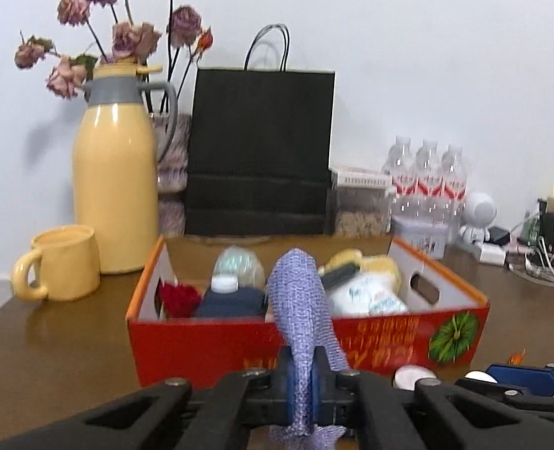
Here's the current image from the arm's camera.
(1) does the plain white wall at 450,33 sit further than 40cm away from the lens
True or false?
Solution: True.
(2) Give me the depth of the brown wooden table at 43,346. [centimeters] Round it. Reply in plain English.
Solution: 32cm or so.
(3) Give me the depth of the point at 144,174. [centimeters] Round it. Reply in plain English.
Solution: The depth is 53cm.
(4) Distance, the brown wooden table at 43,346 to the plain white wall at 450,33, in centimeters? Round it. Reply in plain English.
Solution: Looks like 93cm.
(5) Tell me the distance from the viewpoint to the point at 334,295. [centimeters] Round it. Reply in plain English.
Solution: Roughly 34cm.
(6) Depth of the point at 354,414 from the viewer, in centimeters? Round it. Reply in plain English.
Solution: Looks like 9cm.
